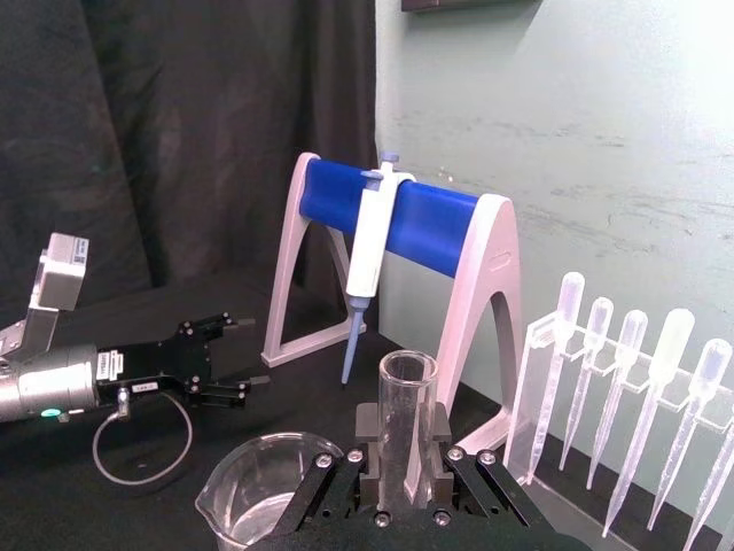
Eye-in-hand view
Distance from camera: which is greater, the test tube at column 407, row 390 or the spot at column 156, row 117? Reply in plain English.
I'd go with the spot at column 156, row 117.
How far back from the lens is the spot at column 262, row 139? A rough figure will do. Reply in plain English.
Looks like 84cm.
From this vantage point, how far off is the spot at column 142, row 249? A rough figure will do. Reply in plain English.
The camera is 78cm from the spot at column 142, row 249.
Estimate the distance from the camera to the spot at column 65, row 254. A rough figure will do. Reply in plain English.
The spot at column 65, row 254 sits about 31cm away.
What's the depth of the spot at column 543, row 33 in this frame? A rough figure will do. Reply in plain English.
67cm.
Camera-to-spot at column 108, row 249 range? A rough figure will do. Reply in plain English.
It's 75cm away.
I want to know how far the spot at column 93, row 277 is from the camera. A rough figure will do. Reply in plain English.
It's roughly 75cm from the lens.
